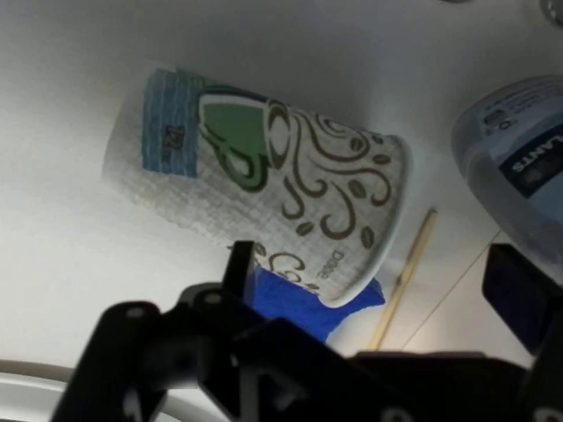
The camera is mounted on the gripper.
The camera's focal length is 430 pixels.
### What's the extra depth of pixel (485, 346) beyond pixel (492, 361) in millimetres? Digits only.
234

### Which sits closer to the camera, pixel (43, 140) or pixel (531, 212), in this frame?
pixel (531, 212)

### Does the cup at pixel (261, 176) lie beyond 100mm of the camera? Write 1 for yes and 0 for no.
1

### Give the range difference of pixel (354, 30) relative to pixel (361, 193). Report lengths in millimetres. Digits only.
40

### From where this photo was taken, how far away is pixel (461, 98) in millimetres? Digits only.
226

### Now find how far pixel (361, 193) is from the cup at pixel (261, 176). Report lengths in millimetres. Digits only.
39

